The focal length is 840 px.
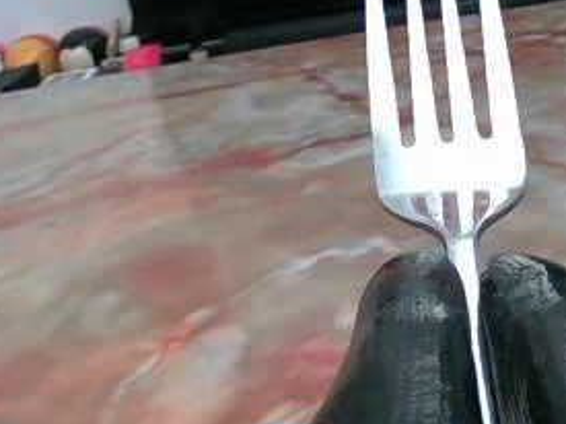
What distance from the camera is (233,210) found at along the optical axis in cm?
52.3

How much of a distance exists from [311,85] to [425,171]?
63.7 cm

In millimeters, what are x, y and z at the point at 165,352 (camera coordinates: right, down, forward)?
(-53, 64, 386)

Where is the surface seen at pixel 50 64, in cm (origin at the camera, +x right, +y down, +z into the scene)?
(-44.5, -28.5, 165.1)

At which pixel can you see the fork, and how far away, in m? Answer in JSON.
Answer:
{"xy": [451, 169], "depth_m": 0.126}

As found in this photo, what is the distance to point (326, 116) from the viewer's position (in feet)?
2.168

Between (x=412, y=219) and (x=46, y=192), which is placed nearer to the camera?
(x=412, y=219)

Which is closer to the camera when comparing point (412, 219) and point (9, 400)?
point (412, 219)

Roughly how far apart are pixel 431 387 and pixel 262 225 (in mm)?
424

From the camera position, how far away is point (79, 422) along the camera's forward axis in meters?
0.352

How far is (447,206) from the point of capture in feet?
0.400

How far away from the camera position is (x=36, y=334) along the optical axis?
432 millimetres

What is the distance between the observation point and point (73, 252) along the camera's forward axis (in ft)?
1.700

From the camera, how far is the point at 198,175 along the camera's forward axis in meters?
0.597

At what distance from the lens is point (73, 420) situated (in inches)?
13.91

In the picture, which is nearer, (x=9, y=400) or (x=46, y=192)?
(x=9, y=400)

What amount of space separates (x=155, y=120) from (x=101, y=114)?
0.287ft

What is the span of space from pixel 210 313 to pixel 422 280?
330mm
